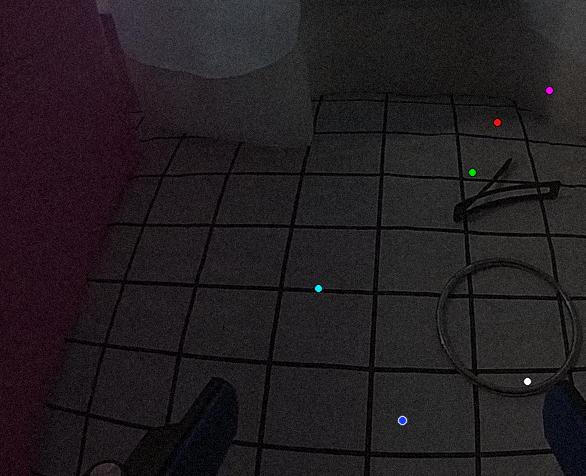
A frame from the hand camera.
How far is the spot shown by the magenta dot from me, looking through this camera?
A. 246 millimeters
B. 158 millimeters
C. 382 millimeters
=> A
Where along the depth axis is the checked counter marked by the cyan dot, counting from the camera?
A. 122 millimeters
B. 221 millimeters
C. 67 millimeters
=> B
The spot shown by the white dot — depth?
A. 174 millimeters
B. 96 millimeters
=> A
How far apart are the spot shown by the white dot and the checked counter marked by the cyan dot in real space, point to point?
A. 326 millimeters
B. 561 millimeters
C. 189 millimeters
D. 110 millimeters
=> D
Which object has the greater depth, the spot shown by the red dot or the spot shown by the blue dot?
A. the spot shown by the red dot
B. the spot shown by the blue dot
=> A
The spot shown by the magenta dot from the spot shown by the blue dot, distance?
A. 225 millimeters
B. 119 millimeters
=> A
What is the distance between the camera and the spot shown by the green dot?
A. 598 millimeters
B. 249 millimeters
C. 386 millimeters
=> B
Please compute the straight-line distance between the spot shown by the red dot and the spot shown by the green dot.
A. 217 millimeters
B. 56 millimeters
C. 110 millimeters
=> B
